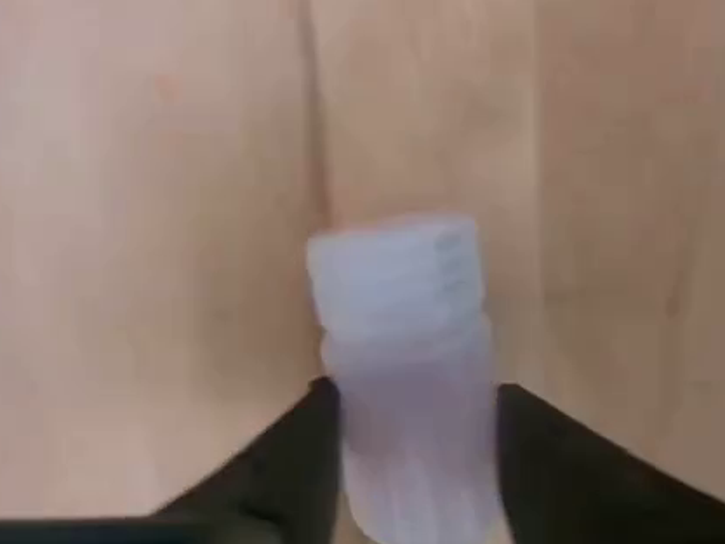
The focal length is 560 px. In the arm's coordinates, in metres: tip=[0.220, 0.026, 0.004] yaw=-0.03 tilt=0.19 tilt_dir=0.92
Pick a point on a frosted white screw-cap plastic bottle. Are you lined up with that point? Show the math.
Frosted white screw-cap plastic bottle: pixel (399, 289)
Where the gripper would land: (426, 402)
Gap right in the picture ≈ -0.007 m
Gap up in the picture ≈ 0.023 m
Picture right, in the arm's axes = (cos(yaw), sin(yaw)) = (cos(-0.03), sin(-0.03)) = (1.000, -0.030)
Picture up, in the arm's axes = (-sin(yaw), cos(yaw)) = (0.030, 1.000)
Move = gap right × picture right + gap up × picture up = -0.007 × (1.000, -0.030) + 0.023 × (0.030, 1.000) = (-0.006, 0.023) m
Goal = tip + move = (0.220, 0.026) + (-0.006, 0.023) = (0.214, 0.049) m
Distance to move = √((-0.006)² + 0.023²) = 0.024 m
Lined up (within 0.02 m)? 0.024 ≥ 0.02, so no
